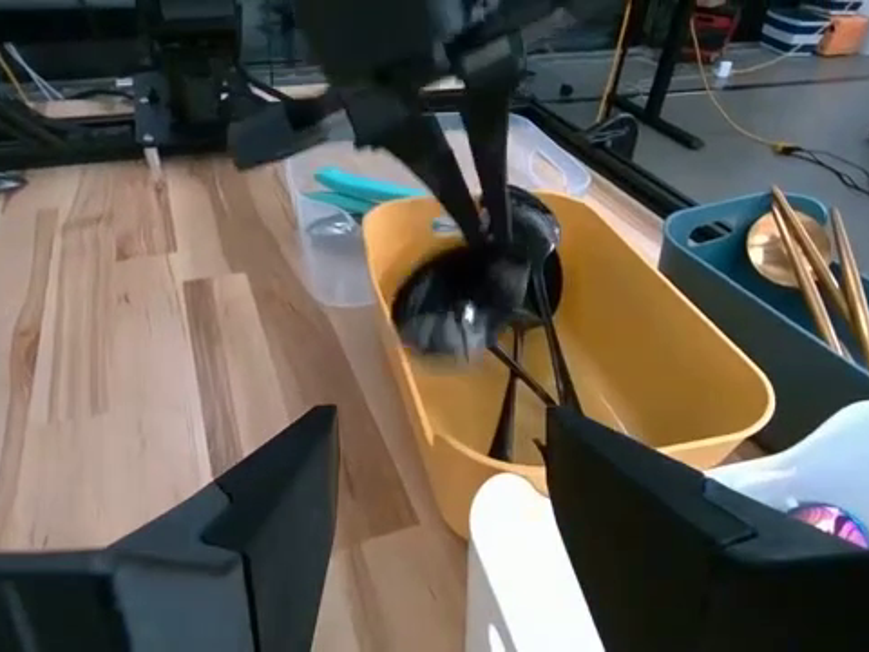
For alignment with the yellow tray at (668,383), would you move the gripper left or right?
Right.
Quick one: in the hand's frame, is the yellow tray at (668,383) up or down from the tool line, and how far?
77 mm down.
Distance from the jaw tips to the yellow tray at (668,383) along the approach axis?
174 mm.
